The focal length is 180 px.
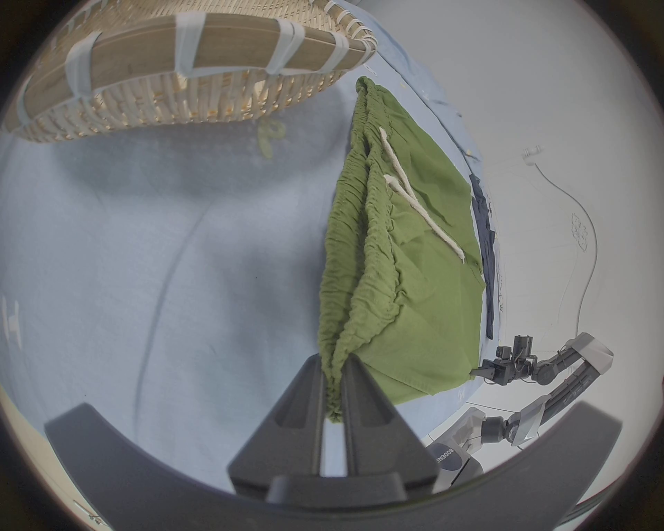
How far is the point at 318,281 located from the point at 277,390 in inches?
2.87

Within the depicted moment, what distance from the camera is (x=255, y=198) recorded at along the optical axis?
0.099m

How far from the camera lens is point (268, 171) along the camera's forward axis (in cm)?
10.6

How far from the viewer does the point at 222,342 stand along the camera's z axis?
0.256 ft

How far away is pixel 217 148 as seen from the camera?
0.284 ft

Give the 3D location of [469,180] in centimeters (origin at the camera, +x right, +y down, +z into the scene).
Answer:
(58.8, -36.2, 60.3)

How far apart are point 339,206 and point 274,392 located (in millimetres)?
121

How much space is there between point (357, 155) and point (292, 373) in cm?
16.4

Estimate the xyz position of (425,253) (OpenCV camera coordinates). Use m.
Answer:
(0.098, -0.012, 0.174)

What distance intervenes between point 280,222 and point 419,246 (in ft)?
0.419

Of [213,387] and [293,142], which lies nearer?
[213,387]

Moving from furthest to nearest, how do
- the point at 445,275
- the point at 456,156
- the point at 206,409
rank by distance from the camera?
the point at 456,156 > the point at 445,275 > the point at 206,409

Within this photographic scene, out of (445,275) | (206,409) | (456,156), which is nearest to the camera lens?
(206,409)

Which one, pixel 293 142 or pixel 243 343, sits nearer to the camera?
pixel 243 343

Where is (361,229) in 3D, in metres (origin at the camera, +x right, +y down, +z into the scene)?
(0.020, -0.023, 0.114)

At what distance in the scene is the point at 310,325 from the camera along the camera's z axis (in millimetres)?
110

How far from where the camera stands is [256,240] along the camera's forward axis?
97 millimetres

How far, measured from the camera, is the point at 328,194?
133 mm

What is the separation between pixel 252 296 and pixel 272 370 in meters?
0.044

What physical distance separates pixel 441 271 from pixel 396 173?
127mm

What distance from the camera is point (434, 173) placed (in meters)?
0.199

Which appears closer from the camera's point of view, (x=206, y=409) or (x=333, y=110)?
(x=206, y=409)

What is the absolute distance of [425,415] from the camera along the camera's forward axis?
18.6 cm
